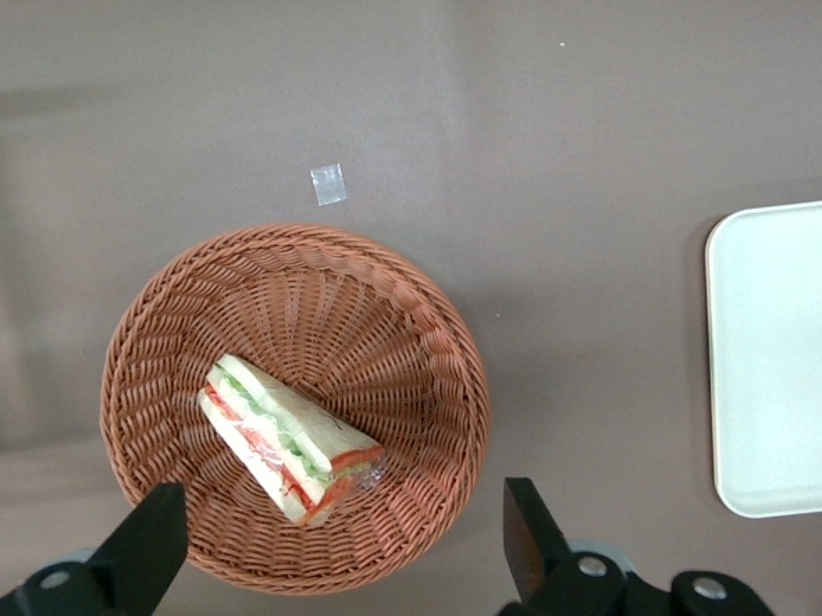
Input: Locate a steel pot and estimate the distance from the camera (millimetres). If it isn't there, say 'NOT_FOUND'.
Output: NOT_FOUND
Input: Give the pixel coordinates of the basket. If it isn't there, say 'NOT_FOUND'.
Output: x=168, y=367
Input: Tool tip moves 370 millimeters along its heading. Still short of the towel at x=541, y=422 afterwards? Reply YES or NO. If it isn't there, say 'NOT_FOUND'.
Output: NOT_FOUND
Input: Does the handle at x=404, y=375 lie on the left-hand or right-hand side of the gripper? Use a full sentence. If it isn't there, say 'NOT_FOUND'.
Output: NOT_FOUND
